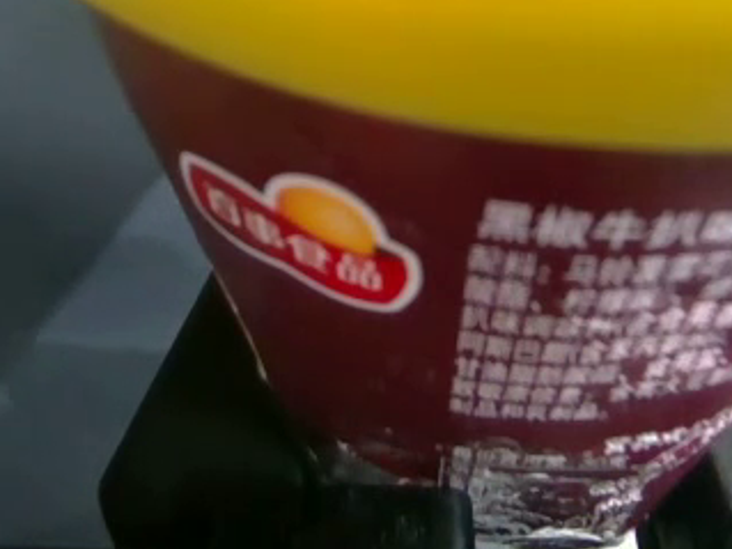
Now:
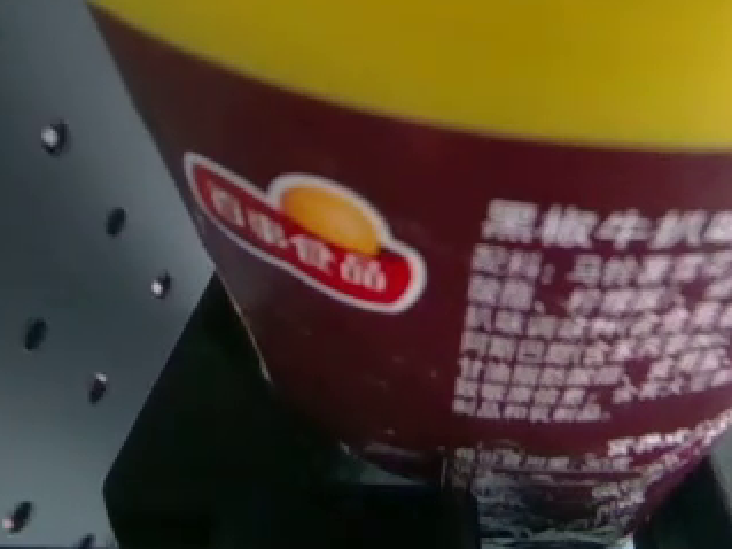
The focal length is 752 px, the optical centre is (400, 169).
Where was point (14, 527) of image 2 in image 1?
out of view
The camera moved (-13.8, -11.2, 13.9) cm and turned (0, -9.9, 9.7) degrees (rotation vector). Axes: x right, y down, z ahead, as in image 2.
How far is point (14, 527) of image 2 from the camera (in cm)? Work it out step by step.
Same point in image 1: out of view, so can't triangulate
Estimated depth ≈ 13.2 cm
